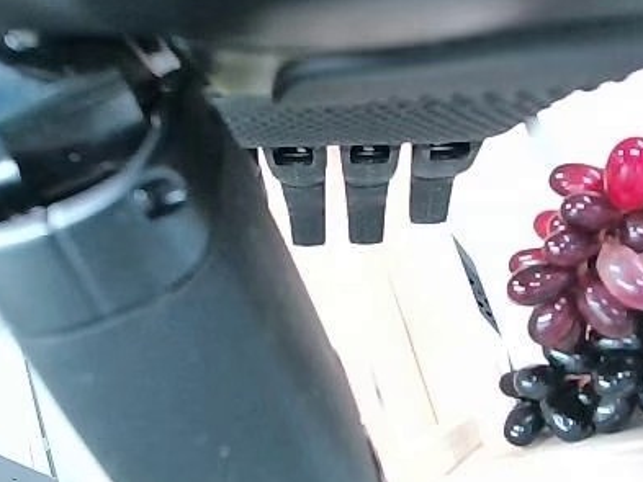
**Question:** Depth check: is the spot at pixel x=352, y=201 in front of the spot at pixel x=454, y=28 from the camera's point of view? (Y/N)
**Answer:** N

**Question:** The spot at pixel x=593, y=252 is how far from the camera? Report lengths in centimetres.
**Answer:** 20.3 centimeters

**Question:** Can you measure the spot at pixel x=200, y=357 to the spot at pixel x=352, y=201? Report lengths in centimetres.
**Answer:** 10.5 centimeters

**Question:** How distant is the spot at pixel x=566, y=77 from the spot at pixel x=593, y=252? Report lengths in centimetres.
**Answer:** 16.3 centimeters

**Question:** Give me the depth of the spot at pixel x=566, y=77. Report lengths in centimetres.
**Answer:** 6.3 centimeters

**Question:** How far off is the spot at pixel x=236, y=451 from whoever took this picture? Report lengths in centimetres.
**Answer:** 6.2 centimeters

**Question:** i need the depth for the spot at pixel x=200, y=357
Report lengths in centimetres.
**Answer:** 5.7 centimeters

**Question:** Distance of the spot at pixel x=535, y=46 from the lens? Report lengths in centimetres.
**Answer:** 5.8 centimeters

